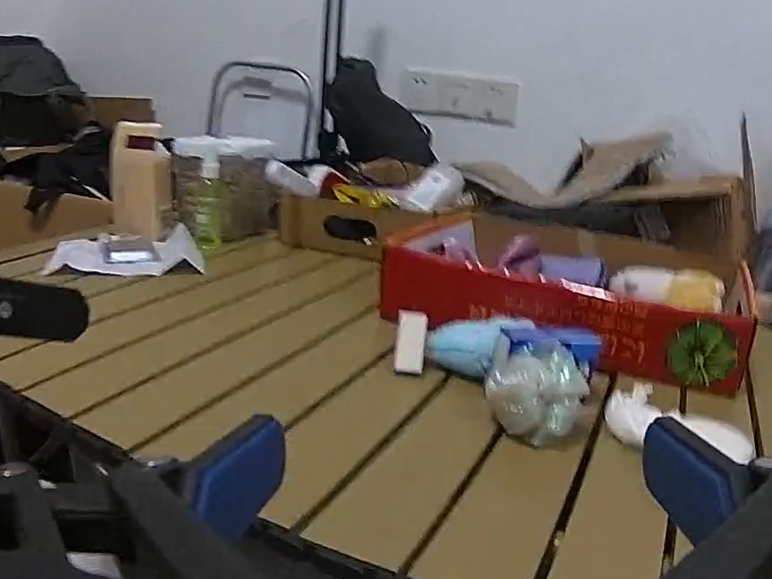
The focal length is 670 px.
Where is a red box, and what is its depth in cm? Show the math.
Position in the image: (651, 340)
Endpoints: (382, 259), (755, 330)
Size in the image = √((755 - 382)² + (330 - 259)²) = 380 px
Real size ≈ 31.8 cm
Depth = focal length · real size / size in the image = 670 · 31.8 / 380 = 56.1 cm
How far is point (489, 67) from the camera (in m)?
1.311
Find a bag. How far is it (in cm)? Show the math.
Position in the image: (373, 125)
Endpoints: (346, 146), (398, 102)
Size in the image = √((398 - 346)² + (146 - 102)²) = 68 px
Real size ≈ 12.5 cm
Depth = focal length · real size / size in the image = 670 · 12.5 / 68 = 123.2 cm
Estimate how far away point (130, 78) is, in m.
1.590
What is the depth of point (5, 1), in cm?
150.6
